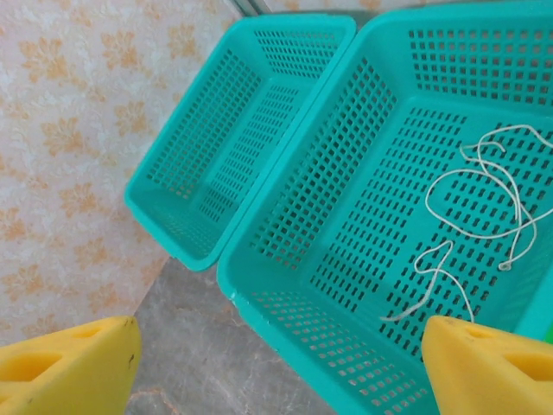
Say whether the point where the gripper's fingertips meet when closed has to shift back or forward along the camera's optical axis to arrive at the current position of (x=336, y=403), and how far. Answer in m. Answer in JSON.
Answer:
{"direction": "forward", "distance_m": 0.146}

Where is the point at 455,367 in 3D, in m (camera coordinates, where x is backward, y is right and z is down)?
(-0.077, 0.041, 0.037)

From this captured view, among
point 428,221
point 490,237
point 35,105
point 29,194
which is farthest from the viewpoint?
point 29,194

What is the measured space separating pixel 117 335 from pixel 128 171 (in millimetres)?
496

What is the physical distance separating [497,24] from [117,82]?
1.506 feet

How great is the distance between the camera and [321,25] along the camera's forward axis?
1.388 ft

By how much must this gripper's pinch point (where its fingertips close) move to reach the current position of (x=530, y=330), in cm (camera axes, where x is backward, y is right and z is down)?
(-10.1, 14.5, 3.8)

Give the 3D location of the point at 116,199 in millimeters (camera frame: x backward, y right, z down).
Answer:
(-531, -259, -9)

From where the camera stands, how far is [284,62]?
1.782ft

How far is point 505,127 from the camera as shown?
34.6cm

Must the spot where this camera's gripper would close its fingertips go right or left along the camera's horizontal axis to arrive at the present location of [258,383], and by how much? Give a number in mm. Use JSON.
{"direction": "left", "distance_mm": 25}

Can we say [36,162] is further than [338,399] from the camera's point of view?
Yes

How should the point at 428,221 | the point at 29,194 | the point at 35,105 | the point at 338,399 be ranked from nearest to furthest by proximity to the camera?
the point at 338,399 → the point at 428,221 → the point at 35,105 → the point at 29,194

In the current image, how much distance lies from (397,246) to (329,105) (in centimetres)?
17.0

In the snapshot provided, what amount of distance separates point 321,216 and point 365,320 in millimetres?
127

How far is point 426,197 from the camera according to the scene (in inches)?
14.16

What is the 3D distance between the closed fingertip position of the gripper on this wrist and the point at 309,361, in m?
0.19

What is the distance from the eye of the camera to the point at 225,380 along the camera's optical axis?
0.42 metres

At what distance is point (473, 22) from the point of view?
0.31 meters

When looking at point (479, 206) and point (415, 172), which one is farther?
point (415, 172)

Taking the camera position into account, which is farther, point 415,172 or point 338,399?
point 415,172

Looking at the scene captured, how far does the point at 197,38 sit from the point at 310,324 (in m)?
0.46

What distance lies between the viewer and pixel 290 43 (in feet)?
1.63

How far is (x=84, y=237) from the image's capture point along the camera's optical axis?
0.52 metres

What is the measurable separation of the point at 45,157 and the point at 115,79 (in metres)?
0.14

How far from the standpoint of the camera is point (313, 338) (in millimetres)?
300

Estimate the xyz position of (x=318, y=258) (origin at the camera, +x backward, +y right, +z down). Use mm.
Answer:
(-411, 47, 66)
